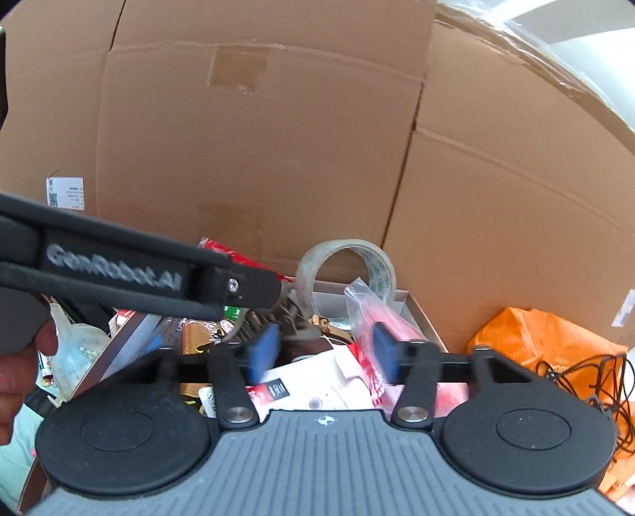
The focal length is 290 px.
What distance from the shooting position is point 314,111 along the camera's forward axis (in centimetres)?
25.3

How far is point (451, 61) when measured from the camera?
0.236m

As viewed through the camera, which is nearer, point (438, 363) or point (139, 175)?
point (438, 363)

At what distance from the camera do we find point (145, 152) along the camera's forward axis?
25.2 cm

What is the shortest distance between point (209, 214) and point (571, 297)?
522 millimetres

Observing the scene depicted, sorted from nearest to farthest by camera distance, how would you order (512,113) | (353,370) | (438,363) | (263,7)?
(438,363)
(353,370)
(263,7)
(512,113)

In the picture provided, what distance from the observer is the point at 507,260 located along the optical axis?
320 mm

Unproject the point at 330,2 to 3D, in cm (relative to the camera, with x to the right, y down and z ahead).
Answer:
(0.4, -24.4, 20.6)

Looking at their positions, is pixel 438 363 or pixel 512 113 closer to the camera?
pixel 438 363

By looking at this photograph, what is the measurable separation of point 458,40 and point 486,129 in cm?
10.4

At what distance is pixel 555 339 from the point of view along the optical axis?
33.4 centimetres

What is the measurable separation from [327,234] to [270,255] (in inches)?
2.52

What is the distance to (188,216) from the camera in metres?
0.284

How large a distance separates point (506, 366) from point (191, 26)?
347mm

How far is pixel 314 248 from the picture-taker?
28.2 centimetres

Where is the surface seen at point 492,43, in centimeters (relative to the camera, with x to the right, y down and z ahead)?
(18.5, -23.7, 22.6)

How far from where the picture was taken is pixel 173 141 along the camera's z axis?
251 millimetres

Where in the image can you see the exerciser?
[290, 314]
